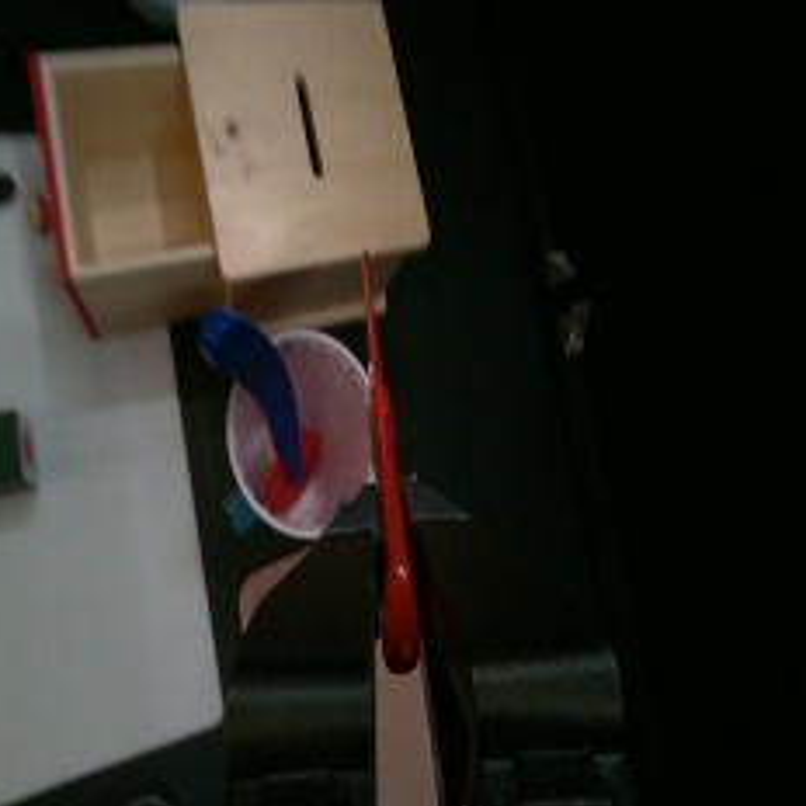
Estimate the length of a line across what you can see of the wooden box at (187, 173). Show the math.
Physical span: about 23.6 cm
Opposite edges: (51, 193), (408, 143)
Span in the image = sqrt((408 - 51)^2 + (193 - 143)^2) = 360 px
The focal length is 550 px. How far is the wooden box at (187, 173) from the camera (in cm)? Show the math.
Distance = focal length * physical span / span in the image = 550 * 23.6 / 360 = 36.1 cm
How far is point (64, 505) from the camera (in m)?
0.392
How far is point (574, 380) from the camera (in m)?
0.532
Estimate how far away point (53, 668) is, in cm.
37.9
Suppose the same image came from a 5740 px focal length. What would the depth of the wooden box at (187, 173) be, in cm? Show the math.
Distance = focal length * physical span / span in the image = 5740 * 23.6 / 360 = 376.3 cm
